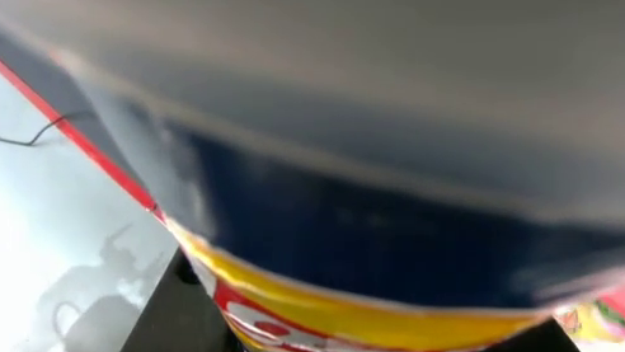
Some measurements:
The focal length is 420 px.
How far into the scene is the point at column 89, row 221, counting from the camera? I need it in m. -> 1.191m.
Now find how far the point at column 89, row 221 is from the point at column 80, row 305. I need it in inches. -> 9.3in.
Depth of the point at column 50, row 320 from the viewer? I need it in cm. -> 108.6cm.
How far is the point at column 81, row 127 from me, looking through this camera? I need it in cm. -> 123.9cm.
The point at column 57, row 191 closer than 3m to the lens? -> Yes.
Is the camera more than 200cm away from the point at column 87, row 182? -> No.
